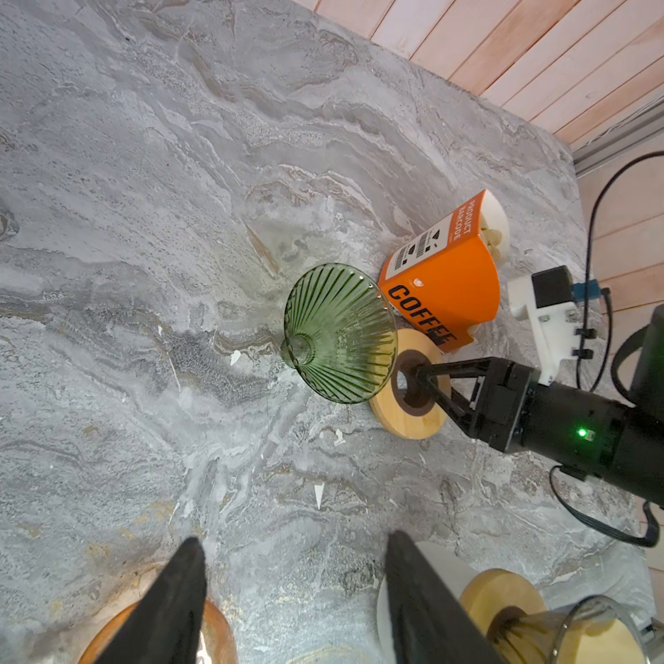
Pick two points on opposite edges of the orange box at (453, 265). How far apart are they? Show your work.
Physical span ≈ 9.8 cm
Edges: (428, 229), (492, 320)
Apparent span = √((492 - 428)² + (320 - 229)²) = 111 px
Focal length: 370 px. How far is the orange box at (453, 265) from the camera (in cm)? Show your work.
Distance = focal length · physical span / apparent span = 370 · 9.8 / 111 = 32.7 cm
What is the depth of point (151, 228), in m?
0.30
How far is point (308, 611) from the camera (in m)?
0.30
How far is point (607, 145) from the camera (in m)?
0.63
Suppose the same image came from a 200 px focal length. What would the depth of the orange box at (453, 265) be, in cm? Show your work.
Distance = focal length · physical span / apparent span = 200 · 9.8 / 111 = 17.7 cm
